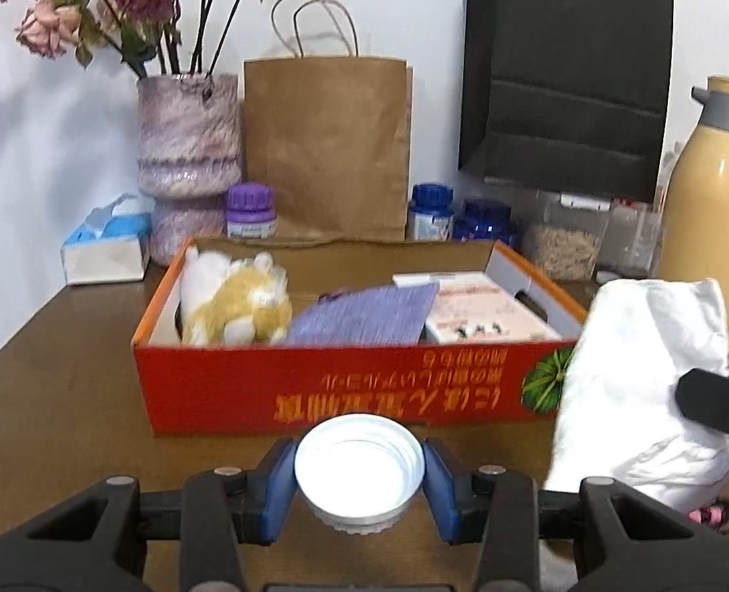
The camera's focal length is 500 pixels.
The red box at pixel (338, 383): how much farther than the small white cup at pixel (359, 473) (inches)? Digits only.
6.7
I'd like to know the distance between the red box at pixel (338, 383) and the brown table at pixel (32, 416). I need it in inches. Digits only.
9.2
Would you say the brown table at pixel (32, 416) or point (58, 285) is farther from the camera?
point (58, 285)
I'd like the distance from the camera to point (506, 460). I need it in inches. Digits only.
12.0
I'd like the distance from the camera to point (499, 33). I need it in inches. Digits only.
19.9
Of point (516, 205) and point (439, 409), which is a longer way from the camera?
point (516, 205)
